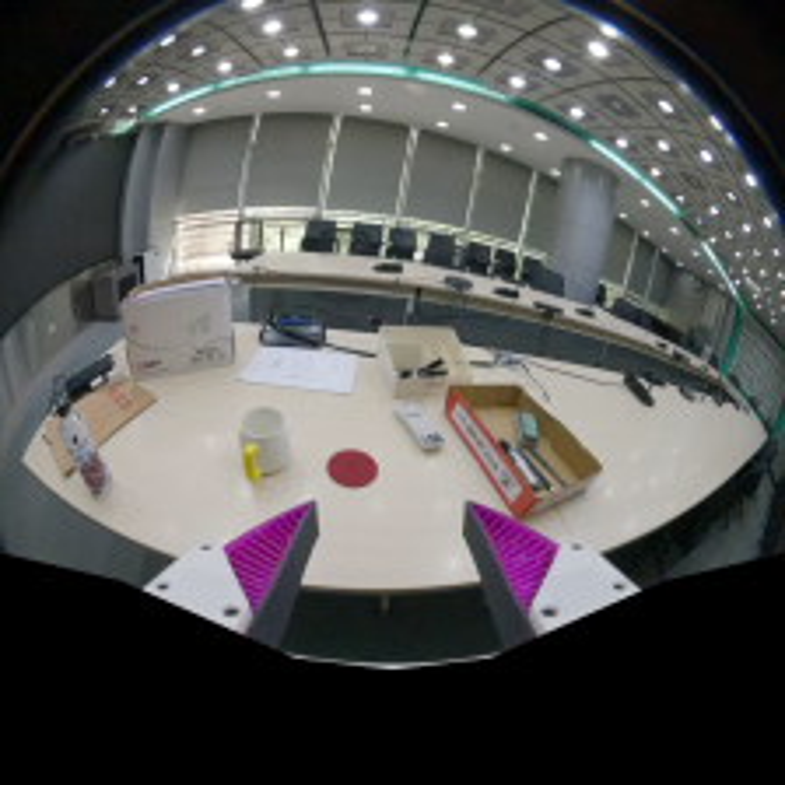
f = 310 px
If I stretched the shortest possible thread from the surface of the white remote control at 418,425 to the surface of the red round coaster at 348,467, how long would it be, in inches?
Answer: 4 inches
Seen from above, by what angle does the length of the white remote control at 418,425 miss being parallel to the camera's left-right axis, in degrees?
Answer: 68 degrees
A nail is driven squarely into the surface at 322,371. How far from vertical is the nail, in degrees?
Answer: 1 degree
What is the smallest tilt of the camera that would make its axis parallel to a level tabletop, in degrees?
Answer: 32 degrees
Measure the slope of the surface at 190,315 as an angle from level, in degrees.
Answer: 89 degrees
